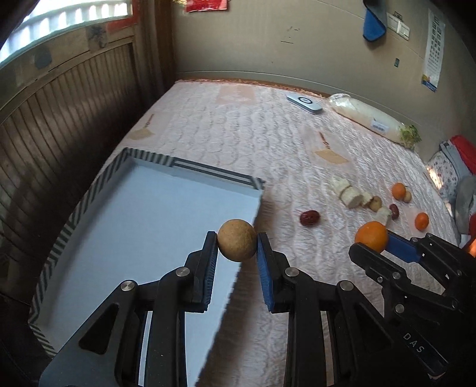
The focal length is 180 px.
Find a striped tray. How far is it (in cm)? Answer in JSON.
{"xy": [89, 196], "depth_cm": 19.2}
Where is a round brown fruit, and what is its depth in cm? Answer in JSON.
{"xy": [236, 240], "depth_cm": 10.9}
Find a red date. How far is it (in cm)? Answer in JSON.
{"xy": [309, 218], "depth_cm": 21.5}
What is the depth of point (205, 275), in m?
0.079
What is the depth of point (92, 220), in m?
0.196
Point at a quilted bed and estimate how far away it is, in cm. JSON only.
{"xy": [238, 134], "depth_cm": 33.3}
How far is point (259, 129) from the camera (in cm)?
34.9
